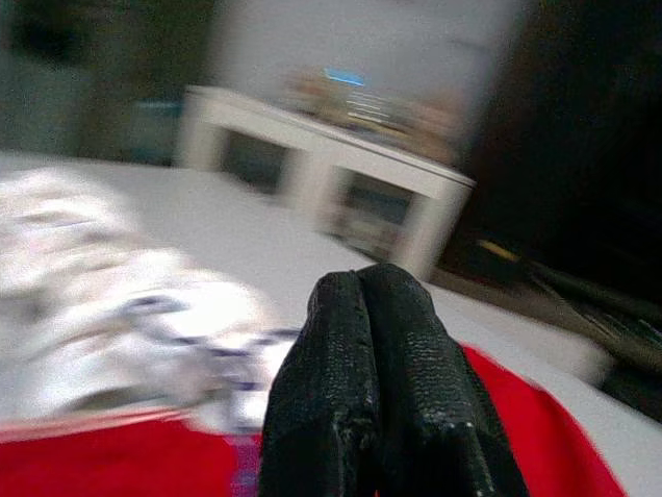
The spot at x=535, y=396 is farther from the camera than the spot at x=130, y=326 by 0.150 m.
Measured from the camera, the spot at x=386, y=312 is 0.075 m away.
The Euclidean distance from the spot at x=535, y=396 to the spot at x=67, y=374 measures 0.425 m.
